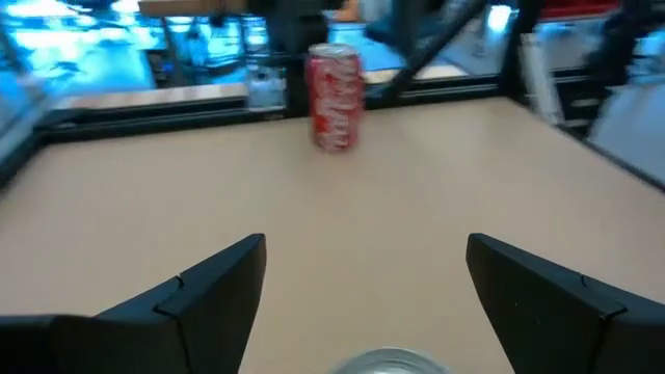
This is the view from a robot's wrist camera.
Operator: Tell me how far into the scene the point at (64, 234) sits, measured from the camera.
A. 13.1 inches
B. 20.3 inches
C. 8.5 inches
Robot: A. 13.1 inches
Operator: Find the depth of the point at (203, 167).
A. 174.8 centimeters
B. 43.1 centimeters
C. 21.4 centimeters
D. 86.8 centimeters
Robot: B. 43.1 centimeters
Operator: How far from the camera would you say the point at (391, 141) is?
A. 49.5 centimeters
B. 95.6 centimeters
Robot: A. 49.5 centimeters
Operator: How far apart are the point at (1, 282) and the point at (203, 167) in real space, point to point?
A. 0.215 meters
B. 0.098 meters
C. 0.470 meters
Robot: A. 0.215 meters
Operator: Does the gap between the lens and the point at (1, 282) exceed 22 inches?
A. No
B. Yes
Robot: A. No
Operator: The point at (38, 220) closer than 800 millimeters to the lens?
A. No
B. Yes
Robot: B. Yes
